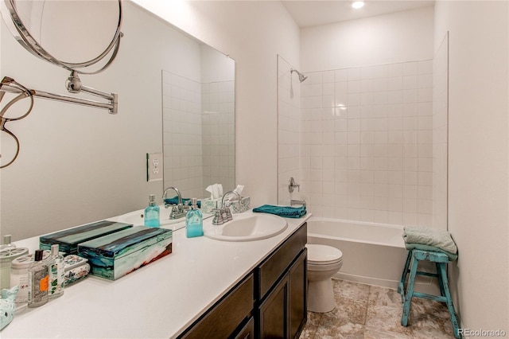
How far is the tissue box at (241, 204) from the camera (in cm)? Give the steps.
Edges: (229, 204), (250, 204)
Real size ≈ 14.7 cm
Size in pixels = 250 - 229 = 21 px
Focal length ≈ 300 px
Distance from the camera = focal length · real size / size in pixels = 300 · 14.7 / 21 = 210.0 cm
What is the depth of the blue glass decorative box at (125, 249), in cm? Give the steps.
Edges: (84, 257), (171, 230)
Real size ≈ 32.4 cm
Size in pixels = √((171 - 84)² + (257 - 230)²) = 91 px
Distance from the camera = focal length · real size / size in pixels = 300 · 32.4 / 91 = 106.8 cm
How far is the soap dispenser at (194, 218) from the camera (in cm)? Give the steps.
Edges: (193, 198), (195, 237)
Real size ≈ 20.0 cm
Size in pixels = √((195 - 193)² + (237 - 198)²) = 39 px
Distance from the camera = focal length · real size / size in pixels = 300 · 20.0 / 39 = 153.8 cm
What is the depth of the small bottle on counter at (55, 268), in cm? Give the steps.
Edges: (57, 244), (56, 297)
Real size ≈ 15.7 cm
Size in pixels = √((57 - 56)² + (297 - 244)²) = 53 px
Distance from the camera = focal length · real size / size in pixels = 300 · 15.7 / 53 = 88.9 cm
